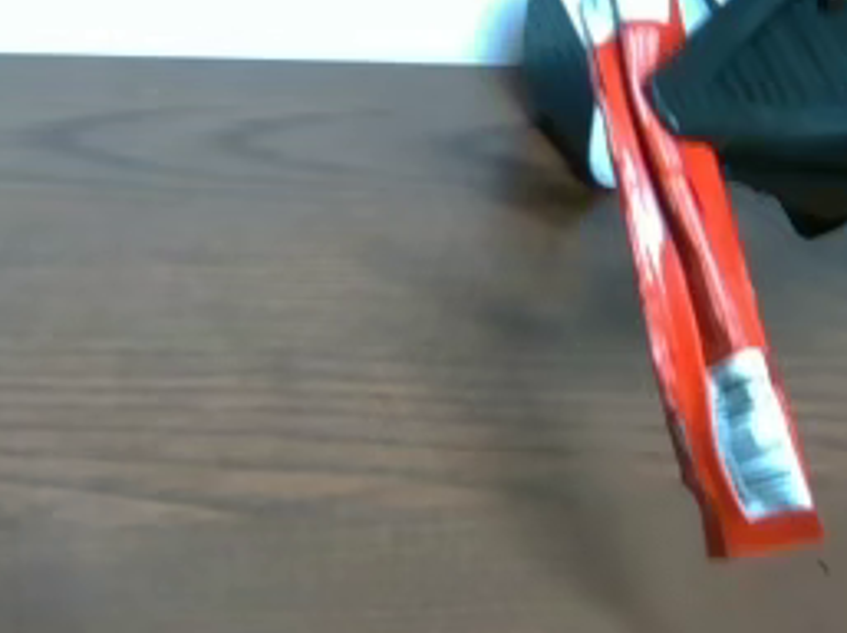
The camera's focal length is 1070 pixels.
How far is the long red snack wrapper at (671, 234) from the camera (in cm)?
23.1
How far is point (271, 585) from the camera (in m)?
0.308
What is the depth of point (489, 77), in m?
0.606
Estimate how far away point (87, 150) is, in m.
0.494
